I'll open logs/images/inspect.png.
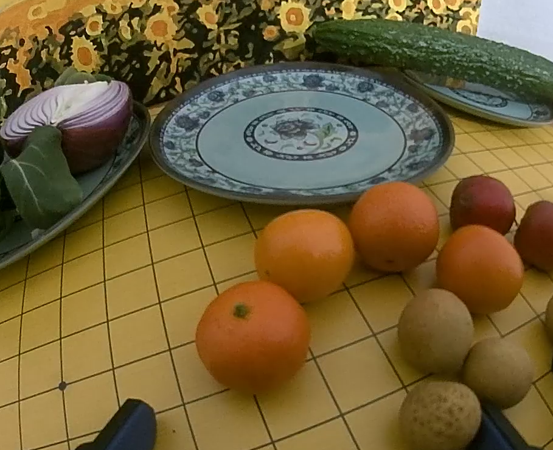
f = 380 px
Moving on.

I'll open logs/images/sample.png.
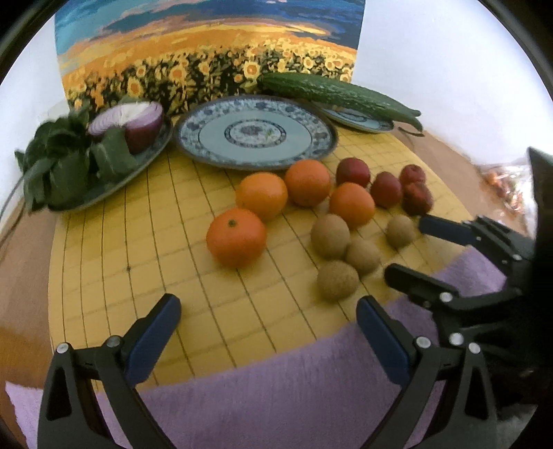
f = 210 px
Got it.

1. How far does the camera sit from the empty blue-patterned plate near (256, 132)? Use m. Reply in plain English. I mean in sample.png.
The picture puts the empty blue-patterned plate near (256, 132) at a depth of 0.211 meters.
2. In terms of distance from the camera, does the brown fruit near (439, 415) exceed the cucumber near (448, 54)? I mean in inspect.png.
no
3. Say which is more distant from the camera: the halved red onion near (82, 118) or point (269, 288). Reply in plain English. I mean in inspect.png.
Between the halved red onion near (82, 118) and point (269, 288), the greater distance from the camera belongs to the halved red onion near (82, 118).
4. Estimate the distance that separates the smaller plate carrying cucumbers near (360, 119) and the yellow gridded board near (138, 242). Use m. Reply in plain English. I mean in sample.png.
The smaller plate carrying cucumbers near (360, 119) and the yellow gridded board near (138, 242) are 0.332 meters apart.
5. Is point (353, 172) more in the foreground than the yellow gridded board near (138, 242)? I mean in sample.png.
no
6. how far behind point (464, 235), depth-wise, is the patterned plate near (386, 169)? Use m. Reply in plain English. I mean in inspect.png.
Along the viewing axis, the patterned plate near (386, 169) lies beyond point (464, 235) by 0.064 meters.
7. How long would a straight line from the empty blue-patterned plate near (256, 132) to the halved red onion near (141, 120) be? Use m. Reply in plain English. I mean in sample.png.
The real-world distance between the empty blue-patterned plate near (256, 132) and the halved red onion near (141, 120) is approximately 0.122 meters.
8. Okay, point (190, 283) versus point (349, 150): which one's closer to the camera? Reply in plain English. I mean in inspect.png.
Between point (349, 150) and point (190, 283), the nearer to the camera turns out to be point (190, 283).
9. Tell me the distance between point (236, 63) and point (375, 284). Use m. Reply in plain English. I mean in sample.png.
Measured point to point, point (236, 63) and point (375, 284) are 0.322 meters apart.
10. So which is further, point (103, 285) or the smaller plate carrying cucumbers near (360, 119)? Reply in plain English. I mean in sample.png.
Checking point (103, 285) against the smaller plate carrying cucumbers near (360, 119), the farther from the camera turns out to be the smaller plate carrying cucumbers near (360, 119).
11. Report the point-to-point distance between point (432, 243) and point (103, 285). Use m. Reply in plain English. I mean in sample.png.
The estimated distance from point (103, 285) to point (432, 243) is 0.272 meters.
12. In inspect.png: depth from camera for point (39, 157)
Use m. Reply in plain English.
The camera is separated from point (39, 157) by 0.153 meters.
